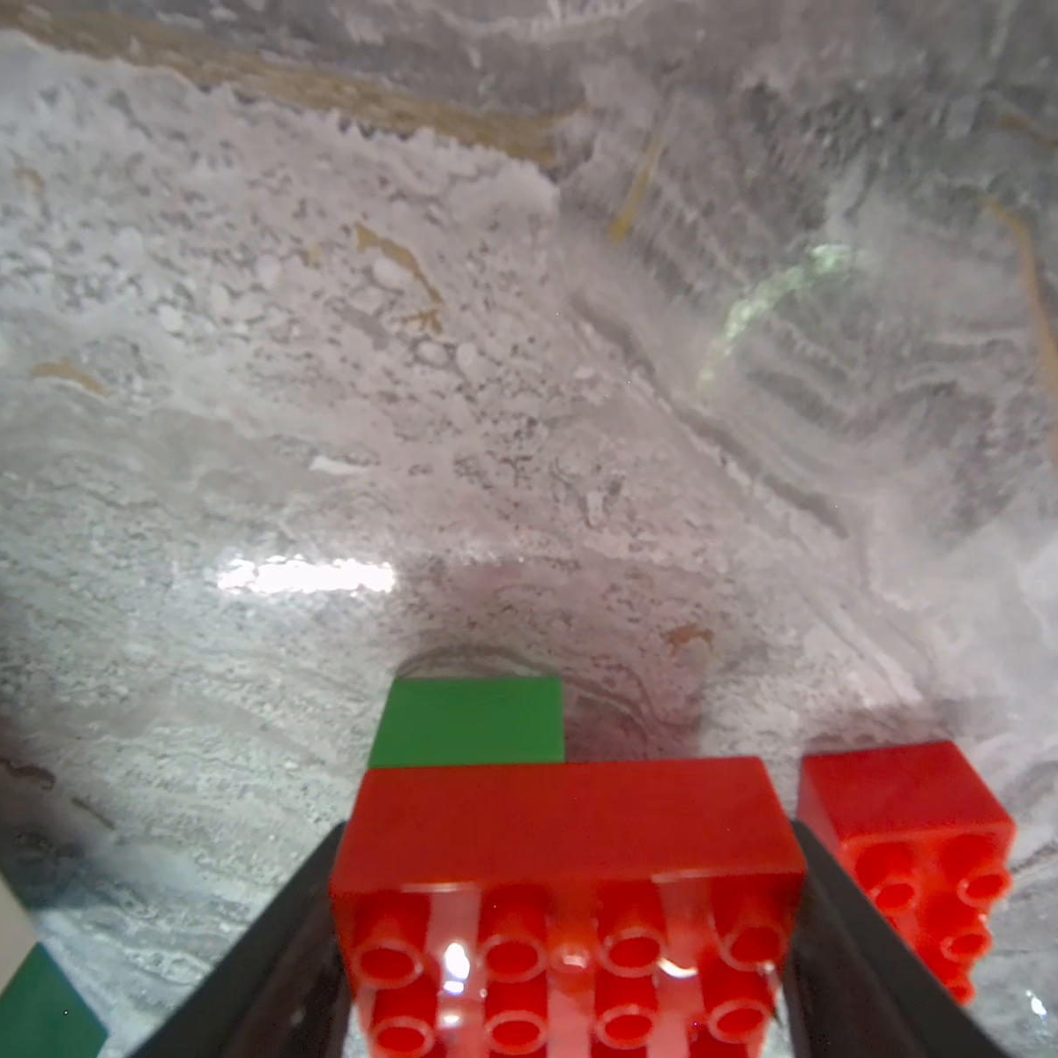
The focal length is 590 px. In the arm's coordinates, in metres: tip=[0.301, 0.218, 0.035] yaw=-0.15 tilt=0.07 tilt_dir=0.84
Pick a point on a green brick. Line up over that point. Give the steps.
Green brick: at (466, 733)
Going straight down, the gripper lands at: (566, 857)
Gap right in the image ≈ -0.016 m
Gap up in the image ≈ 0.013 m
Image right, in the arm's axes = (cos(yaw), sin(yaw)) = (cos(-0.15), sin(-0.15)) = (0.989, -0.149)
Image up, in the arm's axes = (-sin(yaw), cos(yaw)) = (0.149, 0.989)
Move = gap right × image right + gap up × image up = -0.016 × (0.989, -0.149) + 0.013 × (0.149, 0.989) = (-0.014, 0.015) m
Target = tip + move = (0.301, 0.218) + (-0.014, 0.015) = (0.287, 0.233) m
Length of the move = √((-0.014)² + 0.015²) = 0.021 m
Lined up already (within 0.02 m)? 0.021 ≥ 0.02, so no
